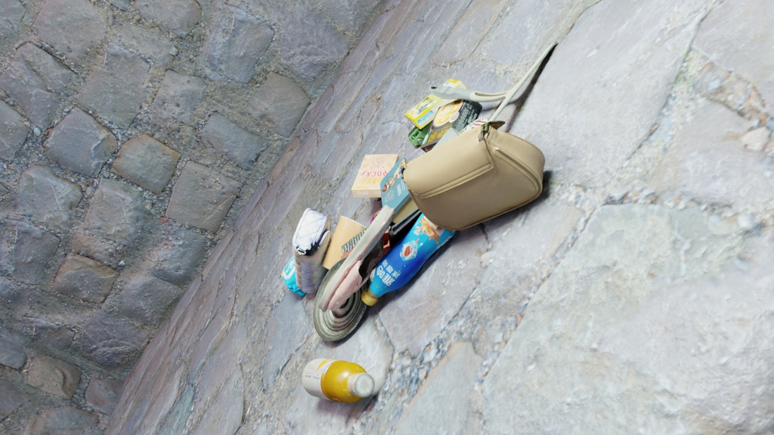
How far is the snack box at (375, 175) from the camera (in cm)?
131.4
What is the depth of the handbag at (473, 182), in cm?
83.7
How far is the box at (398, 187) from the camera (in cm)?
115.5
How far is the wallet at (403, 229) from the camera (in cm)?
100.1
